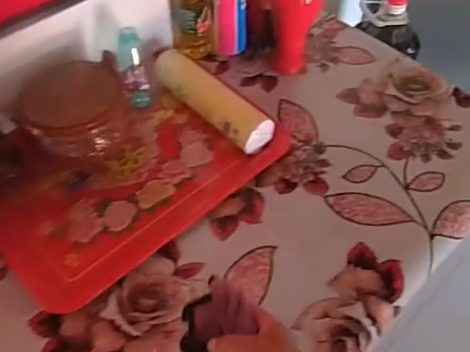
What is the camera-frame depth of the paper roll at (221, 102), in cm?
81.5
